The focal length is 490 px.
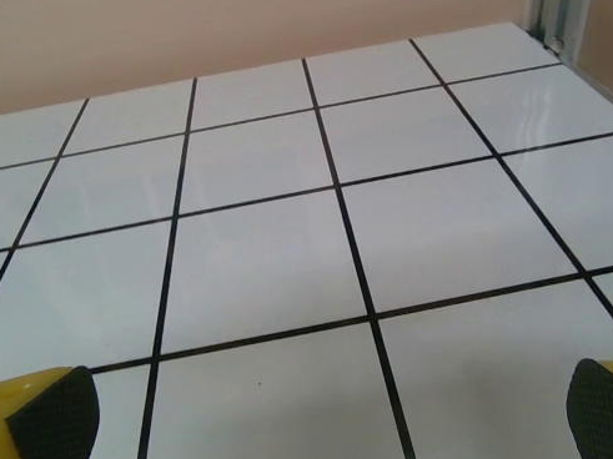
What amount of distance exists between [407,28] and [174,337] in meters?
0.37

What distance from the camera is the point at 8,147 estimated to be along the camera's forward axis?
401mm

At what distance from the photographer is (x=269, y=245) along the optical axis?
271mm

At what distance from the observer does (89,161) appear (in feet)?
1.20

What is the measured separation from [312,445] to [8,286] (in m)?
0.20

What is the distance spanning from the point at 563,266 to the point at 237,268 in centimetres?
16.1

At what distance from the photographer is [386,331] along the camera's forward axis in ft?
0.72

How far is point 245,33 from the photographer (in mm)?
448

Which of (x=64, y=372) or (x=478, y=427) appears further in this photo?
(x=478, y=427)

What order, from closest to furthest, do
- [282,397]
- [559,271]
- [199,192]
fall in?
[282,397] < [559,271] < [199,192]

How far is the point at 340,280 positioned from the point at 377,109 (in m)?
0.17

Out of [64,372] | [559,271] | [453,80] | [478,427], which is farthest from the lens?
[453,80]

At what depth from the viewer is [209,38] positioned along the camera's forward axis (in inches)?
17.63

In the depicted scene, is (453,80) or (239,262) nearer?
(239,262)

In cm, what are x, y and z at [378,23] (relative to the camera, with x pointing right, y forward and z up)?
(6.8, 45.4, 19.4)

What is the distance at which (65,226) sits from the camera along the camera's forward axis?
31.1 cm

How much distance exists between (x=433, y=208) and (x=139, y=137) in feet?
0.77

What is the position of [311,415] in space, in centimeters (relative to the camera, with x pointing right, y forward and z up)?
(0.2, 19.6, -7.3)

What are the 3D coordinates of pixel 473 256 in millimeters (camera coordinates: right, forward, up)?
(83, 243, -13)

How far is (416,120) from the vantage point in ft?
1.12

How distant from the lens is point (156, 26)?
43.7 cm

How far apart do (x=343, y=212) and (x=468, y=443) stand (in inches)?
5.53

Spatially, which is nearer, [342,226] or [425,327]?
[425,327]
